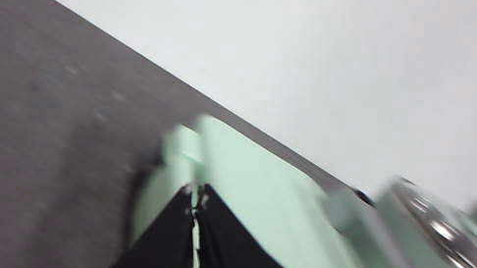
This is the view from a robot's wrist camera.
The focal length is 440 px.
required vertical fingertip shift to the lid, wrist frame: down by 20.0 centimeters
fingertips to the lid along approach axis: 23.7 centimeters
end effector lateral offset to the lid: right by 24.5 centimeters
